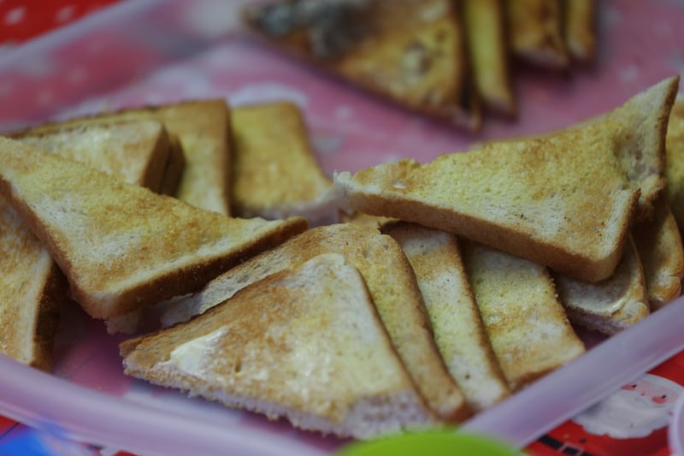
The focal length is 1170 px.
Query: How far away from the viewer does the white bread slice @ (529, 188) sit?
1: 20.5 cm 2: 46.9 cm 3: 31.0 cm 4: 13.6 cm
Result: 2
